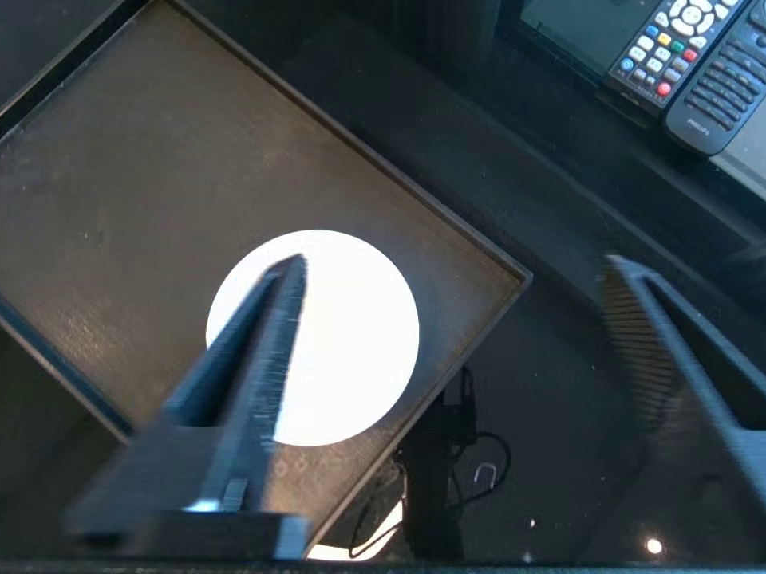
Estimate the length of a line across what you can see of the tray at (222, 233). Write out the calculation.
Physical size ≈ 24.6 cm
Edges: (84, 402), (323, 112)
Apparent size = √((323 − 84)² + (402 − 112)²) = 376 px
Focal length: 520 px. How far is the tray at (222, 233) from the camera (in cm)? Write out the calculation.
Depth = focal length × physical size ÷ apparent size = 520 × 24.6 ÷ 376 = 34.0 cm
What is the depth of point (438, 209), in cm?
34.0
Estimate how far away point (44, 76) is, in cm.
36.8
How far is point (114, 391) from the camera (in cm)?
33.2
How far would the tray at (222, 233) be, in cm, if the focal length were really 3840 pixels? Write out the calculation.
Depth = focal length × physical size ÷ apparent size = 3840 × 24.6 ÷ 376 = 251.2 cm
